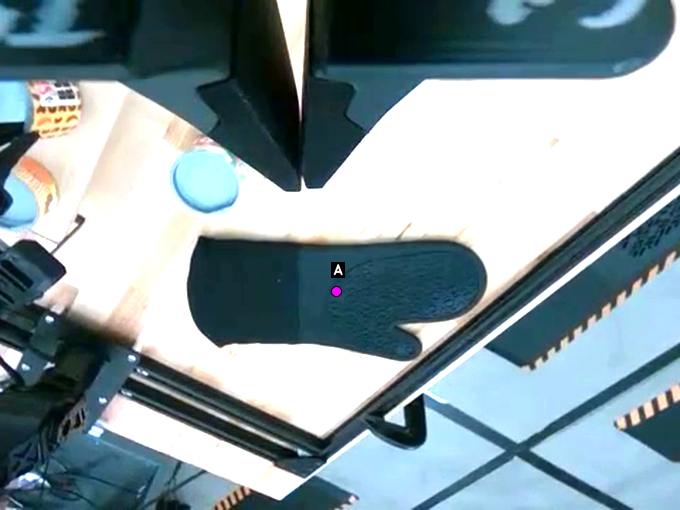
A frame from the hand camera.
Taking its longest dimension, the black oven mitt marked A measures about thirty-four centimetres.
